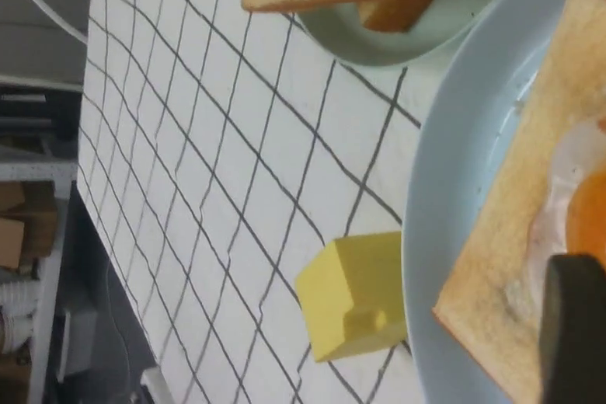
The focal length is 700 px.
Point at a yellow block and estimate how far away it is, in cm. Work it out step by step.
Pixel: (350, 288)
Edge pixels: (343, 237), (365, 352)
Size in pixels = √((365 − 343)² + (352 − 237)²) = 117 px
Real size ≈ 4.4 cm
Distance from the camera = focal length × real size / size in pixels = 700 × 4.4 / 117 = 26.3 cm
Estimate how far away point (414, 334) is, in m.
0.235
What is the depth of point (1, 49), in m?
1.079
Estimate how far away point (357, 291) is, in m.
0.244
